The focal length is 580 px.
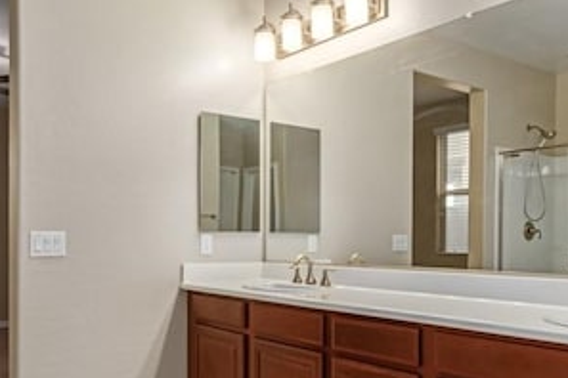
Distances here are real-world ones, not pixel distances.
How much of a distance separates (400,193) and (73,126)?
1537 millimetres

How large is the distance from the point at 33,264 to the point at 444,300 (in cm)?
174

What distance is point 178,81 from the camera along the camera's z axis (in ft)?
9.95

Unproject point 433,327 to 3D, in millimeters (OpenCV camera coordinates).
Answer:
(451, 429, 1786)

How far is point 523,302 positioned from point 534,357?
0.62 m

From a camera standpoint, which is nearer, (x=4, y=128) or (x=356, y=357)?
(x=356, y=357)

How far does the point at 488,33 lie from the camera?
2.40m

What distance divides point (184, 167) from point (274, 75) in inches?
31.3

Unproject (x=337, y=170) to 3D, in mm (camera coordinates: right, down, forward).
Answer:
(268, -84, 3064)

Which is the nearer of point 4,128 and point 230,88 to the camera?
point 230,88

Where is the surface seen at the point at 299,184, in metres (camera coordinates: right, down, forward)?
(0.07, -0.02, 3.26)

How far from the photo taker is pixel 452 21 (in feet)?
8.22

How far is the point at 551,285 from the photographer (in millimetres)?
2076

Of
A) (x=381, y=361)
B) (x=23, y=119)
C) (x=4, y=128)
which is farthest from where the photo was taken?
(x=4, y=128)

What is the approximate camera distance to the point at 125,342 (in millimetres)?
2756

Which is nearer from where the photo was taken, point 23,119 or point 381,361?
point 381,361

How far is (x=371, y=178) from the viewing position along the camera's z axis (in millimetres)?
2887

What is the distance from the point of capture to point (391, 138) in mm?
2811

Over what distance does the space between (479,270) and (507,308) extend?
1.10 ft

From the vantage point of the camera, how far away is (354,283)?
281cm

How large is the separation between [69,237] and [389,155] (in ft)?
5.06

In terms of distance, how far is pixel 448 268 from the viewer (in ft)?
8.07

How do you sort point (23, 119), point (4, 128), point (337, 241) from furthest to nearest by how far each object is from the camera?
point (4, 128), point (337, 241), point (23, 119)
